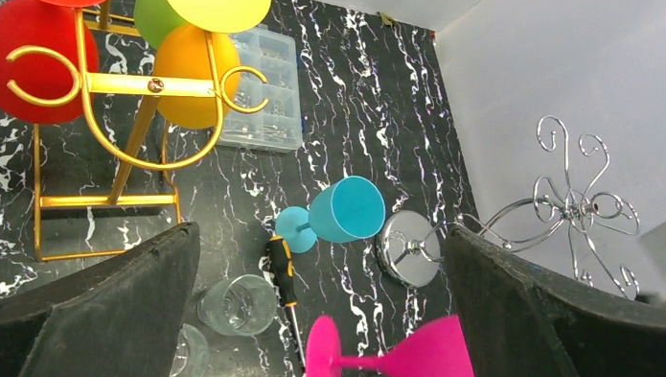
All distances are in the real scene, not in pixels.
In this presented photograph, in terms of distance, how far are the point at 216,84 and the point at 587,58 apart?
744 millimetres

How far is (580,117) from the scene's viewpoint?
772mm

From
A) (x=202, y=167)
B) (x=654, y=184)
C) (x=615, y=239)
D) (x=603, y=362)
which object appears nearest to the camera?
(x=603, y=362)

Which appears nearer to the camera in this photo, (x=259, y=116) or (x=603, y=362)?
(x=603, y=362)

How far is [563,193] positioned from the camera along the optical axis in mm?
808

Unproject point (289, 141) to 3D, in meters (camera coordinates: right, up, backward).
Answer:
(-0.068, 0.074, -0.650)

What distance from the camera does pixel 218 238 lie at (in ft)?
1.922

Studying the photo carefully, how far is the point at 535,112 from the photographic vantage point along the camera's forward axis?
83.8 centimetres

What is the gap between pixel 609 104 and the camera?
2.391 ft

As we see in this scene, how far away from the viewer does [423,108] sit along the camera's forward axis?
91.9 cm

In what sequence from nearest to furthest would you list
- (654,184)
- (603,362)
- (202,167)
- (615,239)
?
(603,362)
(202,167)
(654,184)
(615,239)

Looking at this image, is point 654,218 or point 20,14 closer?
point 20,14

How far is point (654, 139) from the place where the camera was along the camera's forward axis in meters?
0.682

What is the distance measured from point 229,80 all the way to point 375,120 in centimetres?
49.9

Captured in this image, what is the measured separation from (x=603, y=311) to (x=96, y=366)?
0.320 feet

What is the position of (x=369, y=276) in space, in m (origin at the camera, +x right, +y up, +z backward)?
(0.063, -0.151, -0.717)

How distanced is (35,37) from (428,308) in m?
0.706

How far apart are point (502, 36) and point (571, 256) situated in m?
0.476

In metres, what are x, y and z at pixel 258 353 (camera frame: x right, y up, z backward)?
(-0.104, -0.229, -0.575)

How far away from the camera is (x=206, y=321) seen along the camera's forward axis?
51.2cm

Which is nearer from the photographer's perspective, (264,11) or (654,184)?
(264,11)

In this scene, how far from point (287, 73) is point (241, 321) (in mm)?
399

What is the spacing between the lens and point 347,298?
0.680 meters
